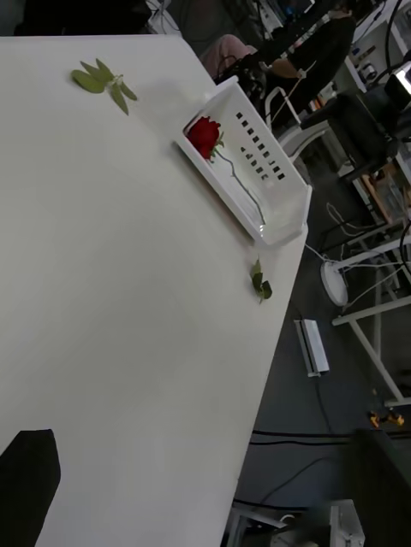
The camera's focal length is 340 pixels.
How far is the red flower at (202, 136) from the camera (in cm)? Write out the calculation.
Actual size ≈ 7.3 cm
Edge pixels: (197, 149), (210, 119)
Apparent size = √((210 − 197)² + (149 − 119)²) = 33 px
Depth = focal length × actual size / apparent size = 340 × 7.3 / 33 = 75.2 cm
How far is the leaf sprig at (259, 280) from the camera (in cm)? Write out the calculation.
Actual size ≈ 8.4 cm
Edge pixels: (253, 265), (266, 299)
Apparent size = √((266 − 253)² + (299 − 265)²) = 36 px
Depth = focal length × actual size / apparent size = 340 × 8.4 / 36 = 79.3 cm
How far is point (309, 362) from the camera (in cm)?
238.1
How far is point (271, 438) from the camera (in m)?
1.875
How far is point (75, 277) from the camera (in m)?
0.437
